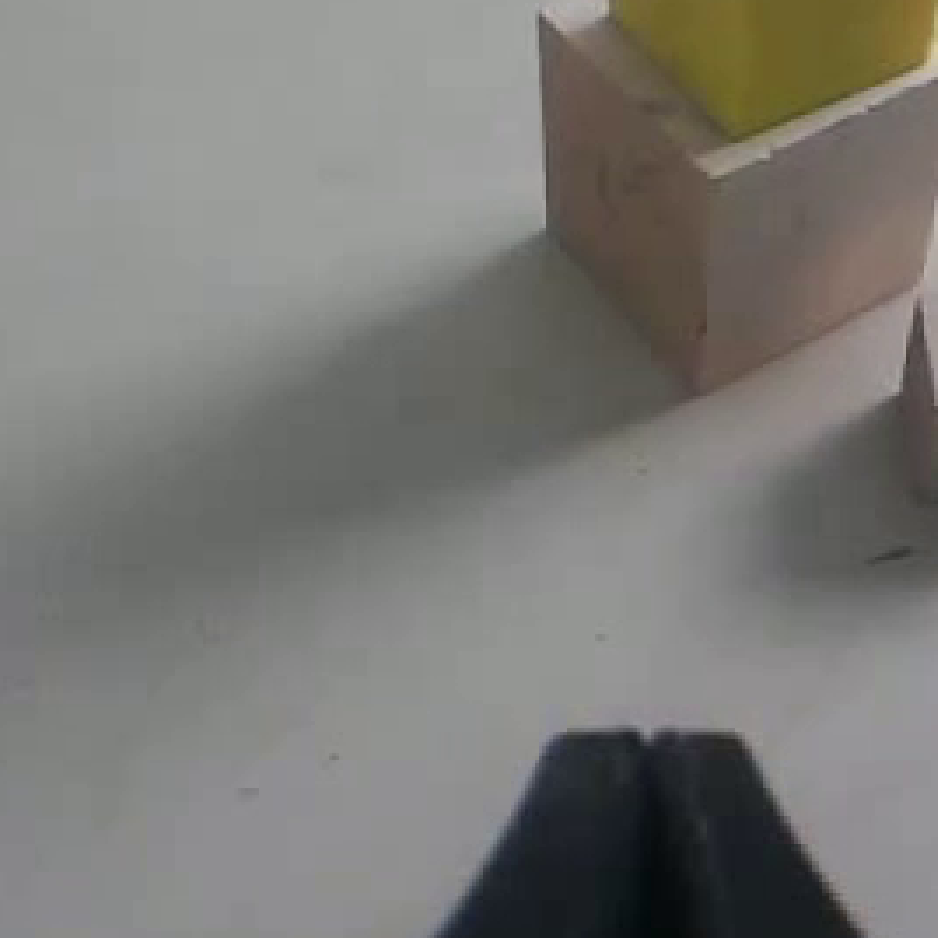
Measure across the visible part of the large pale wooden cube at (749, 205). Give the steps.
True size ~ 10.9 cm
Edge pixels: (548, 169), (930, 239)
Size in the image = sqrt((930 - 548)**2 + (239 - 169)**2) = 388 px
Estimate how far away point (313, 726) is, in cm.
40.2
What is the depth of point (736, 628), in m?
0.421
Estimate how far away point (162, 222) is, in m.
0.512
